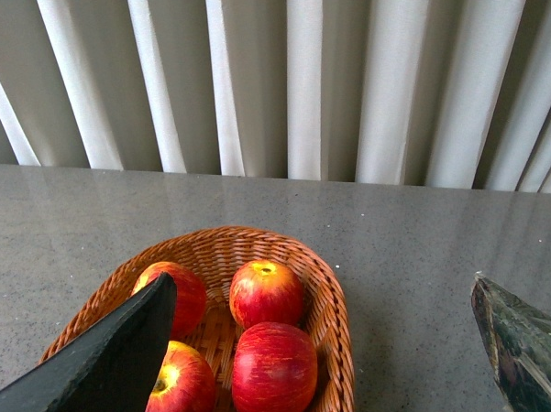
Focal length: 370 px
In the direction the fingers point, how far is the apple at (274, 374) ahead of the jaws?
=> Estimated 0.084 metres.
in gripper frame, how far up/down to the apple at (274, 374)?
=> You'd move 0.155 metres down.
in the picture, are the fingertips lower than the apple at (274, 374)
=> No.
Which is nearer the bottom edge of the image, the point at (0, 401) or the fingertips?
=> The point at (0, 401) is closer to the bottom edge than the fingertips.
